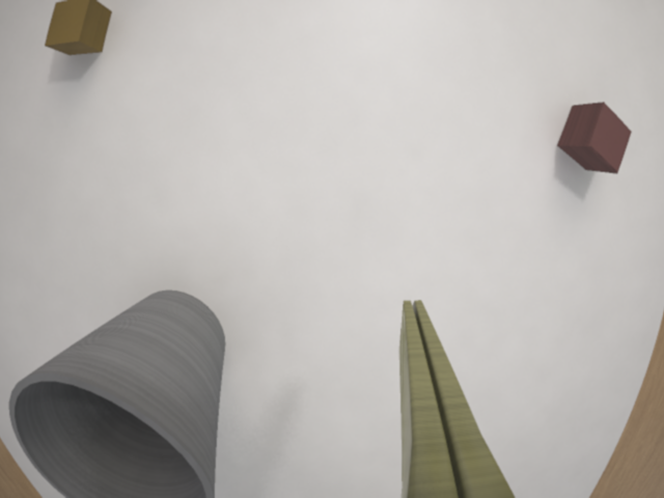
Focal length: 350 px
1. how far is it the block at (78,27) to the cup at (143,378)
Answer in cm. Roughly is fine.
18 cm
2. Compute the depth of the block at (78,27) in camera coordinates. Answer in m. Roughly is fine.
0.13 m
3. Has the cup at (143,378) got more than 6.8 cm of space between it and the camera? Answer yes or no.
yes
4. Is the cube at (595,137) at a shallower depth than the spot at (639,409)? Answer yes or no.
yes
